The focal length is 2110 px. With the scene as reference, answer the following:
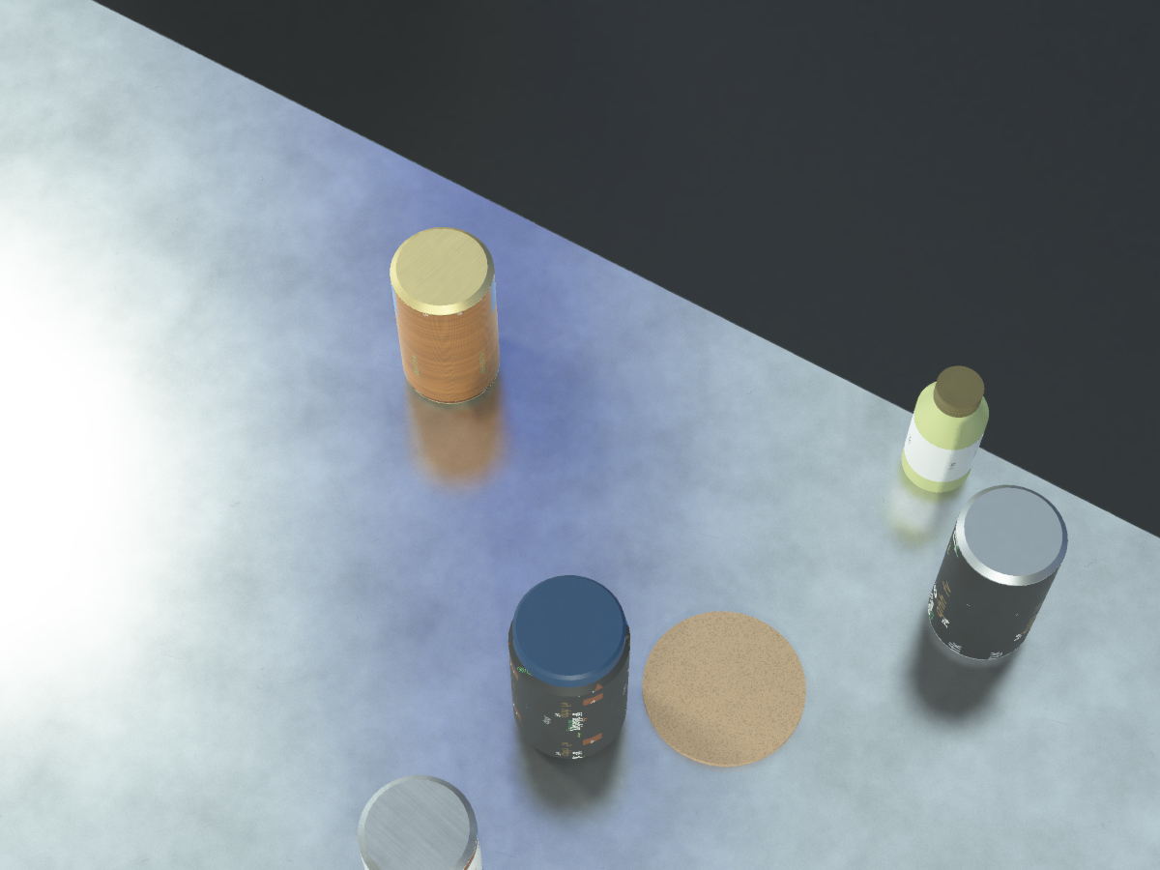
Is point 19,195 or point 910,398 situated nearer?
point 19,195

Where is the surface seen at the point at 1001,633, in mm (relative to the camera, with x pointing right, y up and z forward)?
(259, -122, 1299)

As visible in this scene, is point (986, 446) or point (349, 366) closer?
point (349, 366)

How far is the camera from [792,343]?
237.4cm

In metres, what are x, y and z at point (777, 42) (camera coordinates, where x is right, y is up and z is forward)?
(0.241, 0.479, 2.578)

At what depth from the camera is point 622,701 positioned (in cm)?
126.9

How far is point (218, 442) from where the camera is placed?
1414 mm

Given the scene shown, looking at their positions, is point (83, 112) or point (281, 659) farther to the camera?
point (83, 112)

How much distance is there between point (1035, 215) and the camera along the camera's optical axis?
2457mm

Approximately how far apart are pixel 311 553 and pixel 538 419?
17.8 centimetres

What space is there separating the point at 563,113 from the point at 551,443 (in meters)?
1.18

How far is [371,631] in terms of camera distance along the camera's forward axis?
4.426 feet

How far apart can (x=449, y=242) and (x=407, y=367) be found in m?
0.11

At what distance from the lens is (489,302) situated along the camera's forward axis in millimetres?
1346

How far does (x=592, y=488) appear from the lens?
55.04 inches

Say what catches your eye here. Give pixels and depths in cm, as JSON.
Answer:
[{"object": "can", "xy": [997, 571], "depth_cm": 123.5}, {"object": "coaster", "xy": [724, 688], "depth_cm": 132.6}]

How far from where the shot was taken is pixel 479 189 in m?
2.47

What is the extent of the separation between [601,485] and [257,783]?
0.971ft
